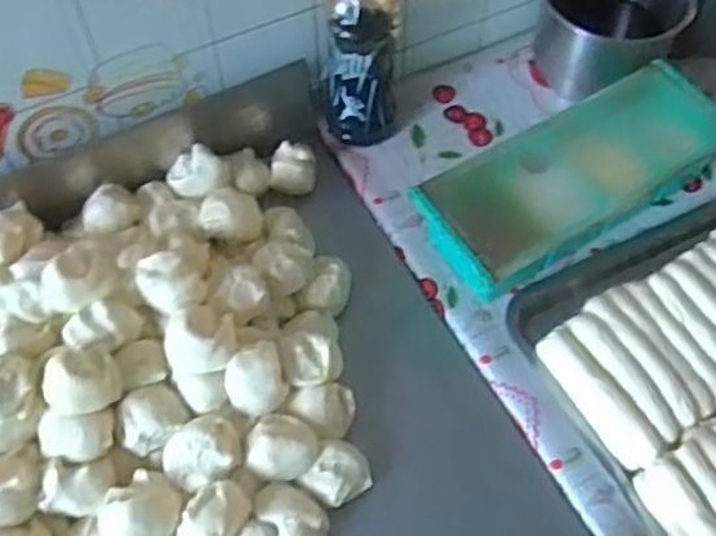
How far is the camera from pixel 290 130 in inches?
32.49

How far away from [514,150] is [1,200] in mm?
455

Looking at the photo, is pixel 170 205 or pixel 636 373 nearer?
pixel 636 373

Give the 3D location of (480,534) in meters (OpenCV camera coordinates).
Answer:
(0.094, 0.203, 0.653)

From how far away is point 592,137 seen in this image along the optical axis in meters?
0.772

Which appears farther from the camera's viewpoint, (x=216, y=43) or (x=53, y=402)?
(x=216, y=43)

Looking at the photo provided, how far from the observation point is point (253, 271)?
70.7 cm

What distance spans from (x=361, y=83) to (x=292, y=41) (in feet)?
0.251

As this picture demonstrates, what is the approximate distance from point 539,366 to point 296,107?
0.342 meters

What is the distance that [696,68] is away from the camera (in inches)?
35.61

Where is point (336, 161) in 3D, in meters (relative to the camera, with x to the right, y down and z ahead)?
(-0.022, -0.108, 0.837)

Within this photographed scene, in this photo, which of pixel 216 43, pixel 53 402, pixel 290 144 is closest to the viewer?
pixel 53 402

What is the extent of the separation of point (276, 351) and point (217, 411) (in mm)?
64

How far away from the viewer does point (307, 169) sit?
0.809 m

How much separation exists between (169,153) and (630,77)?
456mm

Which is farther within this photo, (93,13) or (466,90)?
(466,90)

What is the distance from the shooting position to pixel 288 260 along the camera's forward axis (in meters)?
0.717

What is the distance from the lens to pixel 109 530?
62.2cm

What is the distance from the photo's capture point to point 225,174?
774mm

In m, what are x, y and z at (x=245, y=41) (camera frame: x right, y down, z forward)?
(-0.102, -0.206, 0.749)

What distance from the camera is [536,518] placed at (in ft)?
2.166

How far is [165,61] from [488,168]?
302 mm

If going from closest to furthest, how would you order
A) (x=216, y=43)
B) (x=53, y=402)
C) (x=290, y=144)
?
1. (x=53, y=402)
2. (x=216, y=43)
3. (x=290, y=144)
